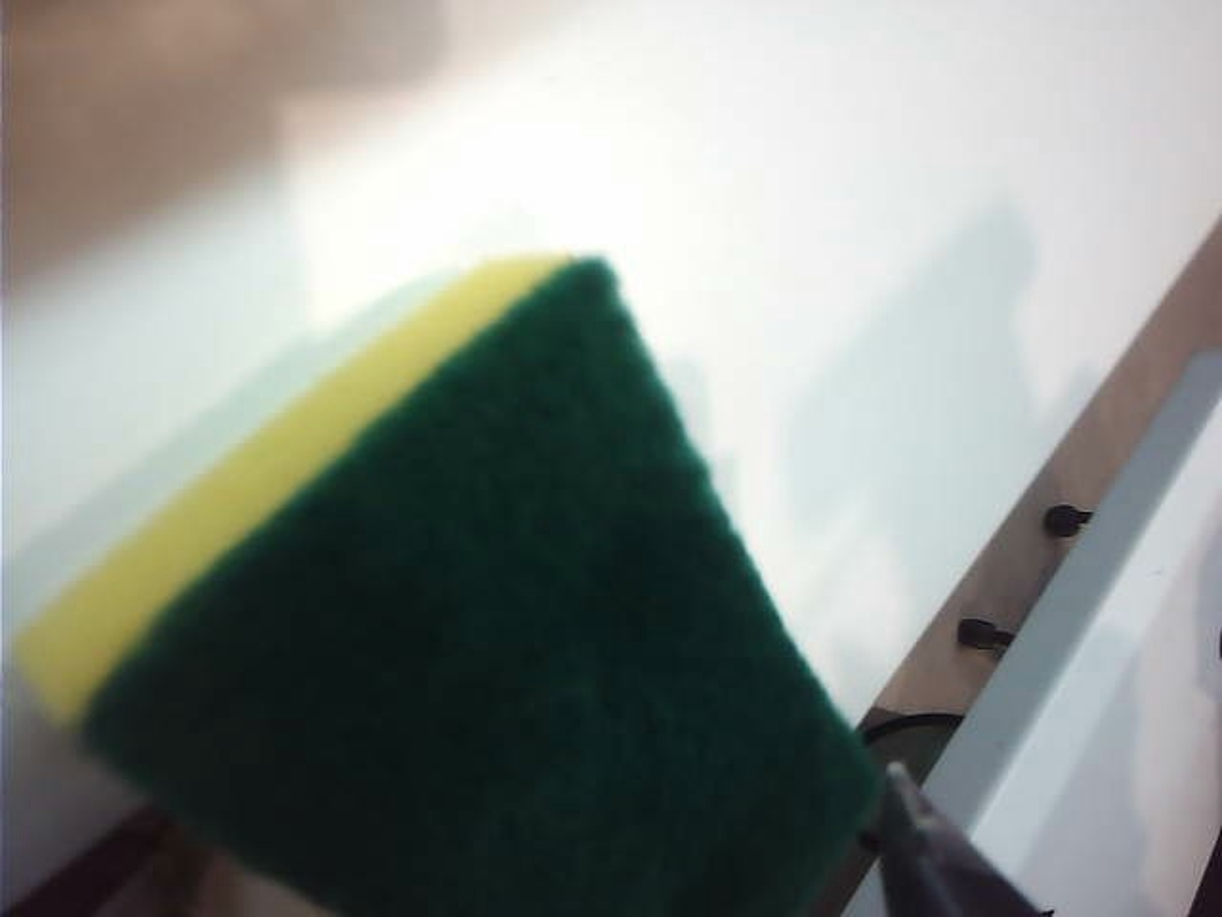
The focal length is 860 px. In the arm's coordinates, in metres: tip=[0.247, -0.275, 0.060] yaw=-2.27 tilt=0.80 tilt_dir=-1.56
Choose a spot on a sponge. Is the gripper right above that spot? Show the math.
Sponge: at (447, 654)
Spot straight below the gripper: (506, 785)
Offset right in the picture ≈ -0.008 m
Offset up in the picture ≈ 0.016 m
Picture right, in the arm's axes = (cos(yaw), sin(yaw)) = (cos(-2.27), sin(-2.27)) = (-0.644, -0.765)
Picture up, in the arm's axes = (-sin(yaw), cos(yaw)) = (0.765, -0.644)
Move = offset right * picture right + offset up * picture up = -0.008 * (-0.644, -0.765) + 0.016 * (0.765, -0.644) = (0.017, -0.004) m
Target = tip + move = (0.247, -0.275) + (0.017, -0.004) = (0.264, -0.279) m
Distance to move = sqrt(0.017^2 + (-0.004)^2) = 0.017 m
Lined up (within 0.02 m)? 0.017 < 0.02, so yes
